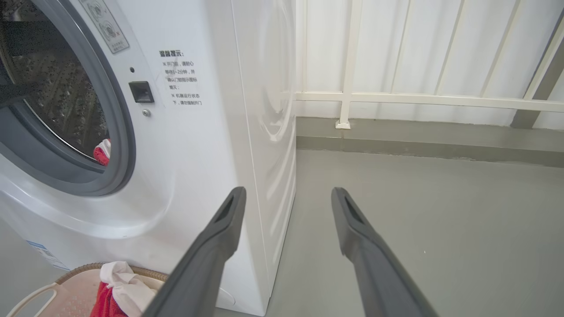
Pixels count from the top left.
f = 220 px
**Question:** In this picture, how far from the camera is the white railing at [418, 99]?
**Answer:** 964 mm

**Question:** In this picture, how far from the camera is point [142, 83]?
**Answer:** 207 mm

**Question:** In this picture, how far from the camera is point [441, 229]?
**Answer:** 615 mm

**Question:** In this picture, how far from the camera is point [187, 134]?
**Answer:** 210 mm

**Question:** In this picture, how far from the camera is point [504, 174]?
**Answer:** 829 mm

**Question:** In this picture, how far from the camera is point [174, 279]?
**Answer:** 61 mm

